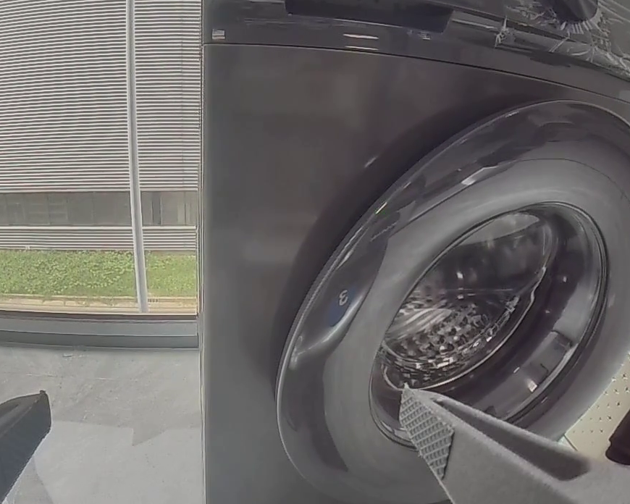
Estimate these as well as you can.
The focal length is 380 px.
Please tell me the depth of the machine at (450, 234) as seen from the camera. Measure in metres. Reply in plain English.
From the viewpoint of this photo, the machine at (450, 234) is 0.288 metres away.

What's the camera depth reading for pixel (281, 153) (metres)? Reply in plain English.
The camera's distance to pixel (281, 153) comes out to 0.244 metres.

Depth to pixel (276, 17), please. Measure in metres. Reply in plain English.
From the look of it, pixel (276, 17) is 0.205 metres from the camera.

